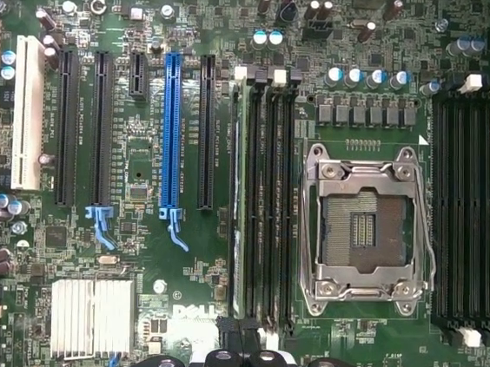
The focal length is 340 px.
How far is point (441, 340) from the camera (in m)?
0.21
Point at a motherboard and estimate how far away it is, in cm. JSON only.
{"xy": [205, 156], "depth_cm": 20.2}
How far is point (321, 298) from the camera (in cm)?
20.2
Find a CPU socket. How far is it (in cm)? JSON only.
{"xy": [369, 243], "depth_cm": 20.6}
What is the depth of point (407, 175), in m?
0.20
